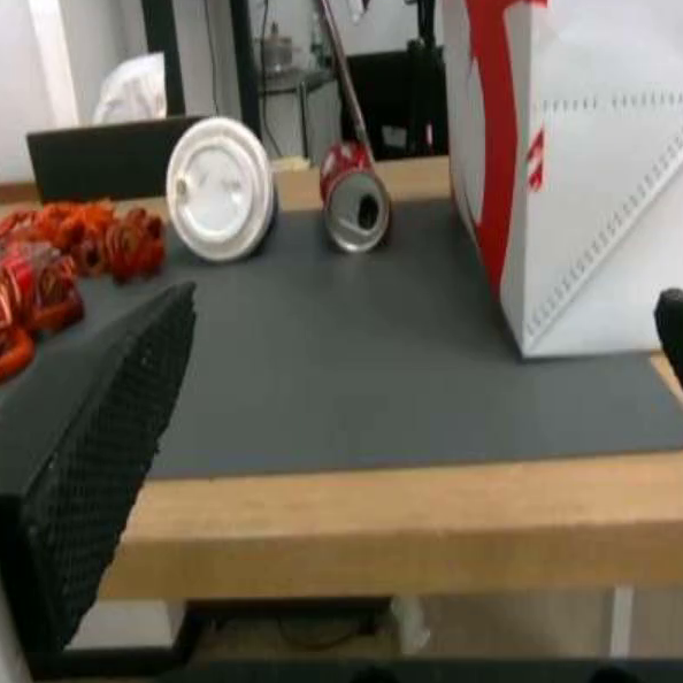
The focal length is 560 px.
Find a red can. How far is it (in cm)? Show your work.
Location: (353, 192)
Endpoints: (323, 201), (386, 192)
Size in pixels = √((386 - 323)² + (201 - 192)²) = 64 px
Real size ≈ 5.3 cm
Distance from the camera = focal length · real size / size in pixels = 560 · 5.3 / 64 = 46.4 cm
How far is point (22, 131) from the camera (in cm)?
81.1
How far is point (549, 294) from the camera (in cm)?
27.1
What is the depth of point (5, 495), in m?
0.065
